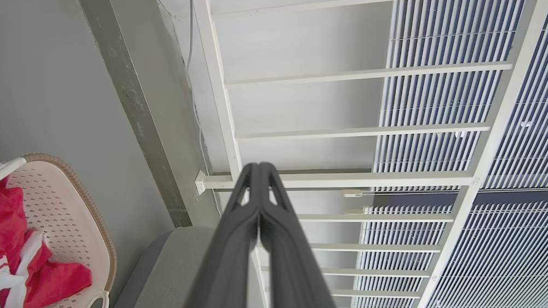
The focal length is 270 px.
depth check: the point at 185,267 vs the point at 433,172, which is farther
the point at 433,172

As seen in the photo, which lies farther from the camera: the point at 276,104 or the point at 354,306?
the point at 354,306

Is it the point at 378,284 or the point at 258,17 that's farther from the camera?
the point at 378,284

